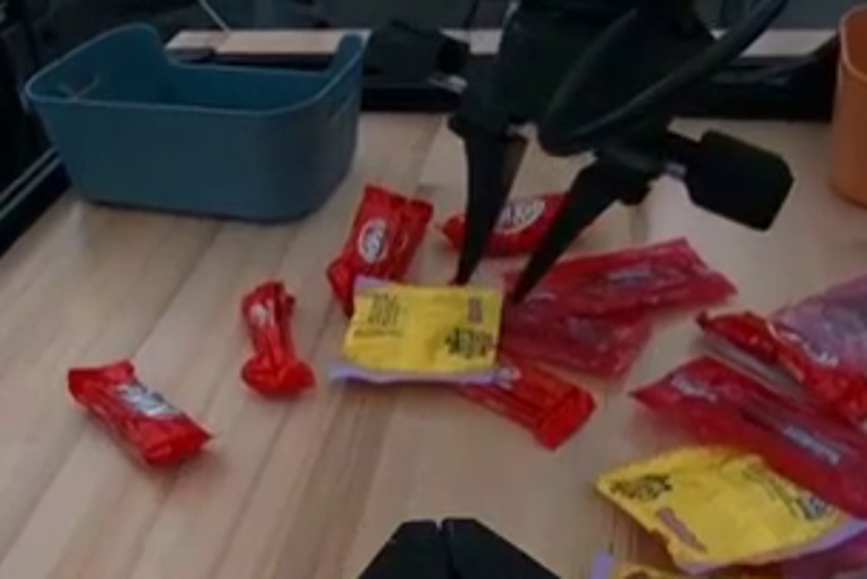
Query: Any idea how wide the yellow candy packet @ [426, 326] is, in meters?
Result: About 0.072 m.
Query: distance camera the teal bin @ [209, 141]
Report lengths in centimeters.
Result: About 54.7 cm.
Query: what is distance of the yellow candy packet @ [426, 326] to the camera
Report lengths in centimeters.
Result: About 46.3 cm.
